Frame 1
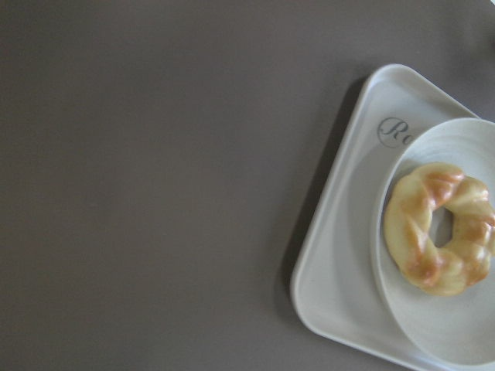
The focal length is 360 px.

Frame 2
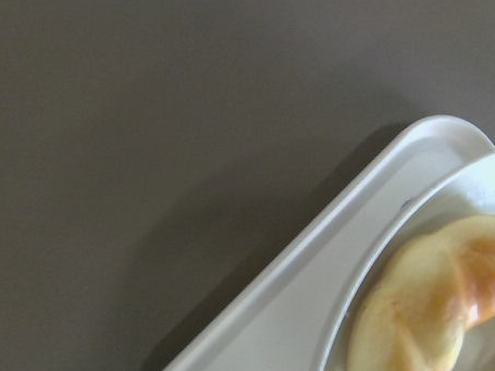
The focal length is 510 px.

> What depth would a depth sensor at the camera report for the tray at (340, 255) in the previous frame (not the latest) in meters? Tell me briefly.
About 0.273 m from the camera.
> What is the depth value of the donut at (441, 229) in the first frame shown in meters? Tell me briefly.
0.308 m.
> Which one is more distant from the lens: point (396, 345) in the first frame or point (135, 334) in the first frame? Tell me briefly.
Point (396, 345) in the first frame is further away.
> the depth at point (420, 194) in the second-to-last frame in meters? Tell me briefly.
I'd say 0.276 m.
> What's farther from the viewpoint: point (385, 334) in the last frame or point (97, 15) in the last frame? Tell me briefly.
Point (97, 15) in the last frame, I'd say.
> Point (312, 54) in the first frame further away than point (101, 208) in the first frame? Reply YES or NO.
YES.
